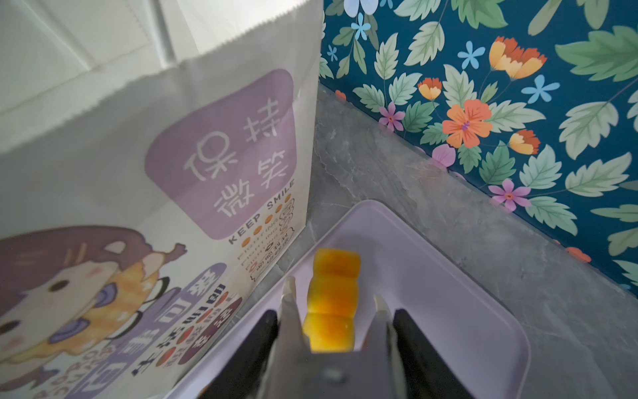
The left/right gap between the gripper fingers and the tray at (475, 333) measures 181 millimeters to the right.
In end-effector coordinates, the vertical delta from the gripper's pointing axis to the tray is 182 millimeters down.
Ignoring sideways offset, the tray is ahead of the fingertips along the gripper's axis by 116 millimeters.
